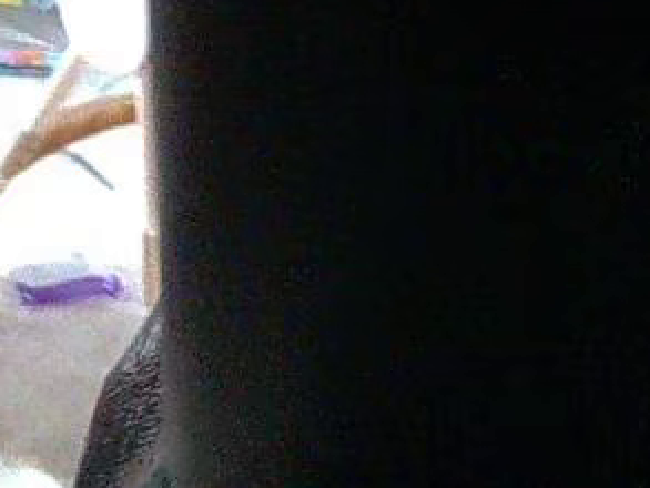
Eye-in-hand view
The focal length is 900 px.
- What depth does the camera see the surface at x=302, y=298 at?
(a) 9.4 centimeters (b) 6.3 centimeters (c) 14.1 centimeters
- b
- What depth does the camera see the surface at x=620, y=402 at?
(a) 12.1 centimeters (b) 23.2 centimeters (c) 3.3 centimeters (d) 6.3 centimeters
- d
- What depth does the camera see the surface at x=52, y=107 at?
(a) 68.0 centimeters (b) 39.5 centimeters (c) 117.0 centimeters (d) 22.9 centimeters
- c
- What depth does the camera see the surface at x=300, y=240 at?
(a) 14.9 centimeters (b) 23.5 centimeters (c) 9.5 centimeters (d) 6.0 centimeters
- d
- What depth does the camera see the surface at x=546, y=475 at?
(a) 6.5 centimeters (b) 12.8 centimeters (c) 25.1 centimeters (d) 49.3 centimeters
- a
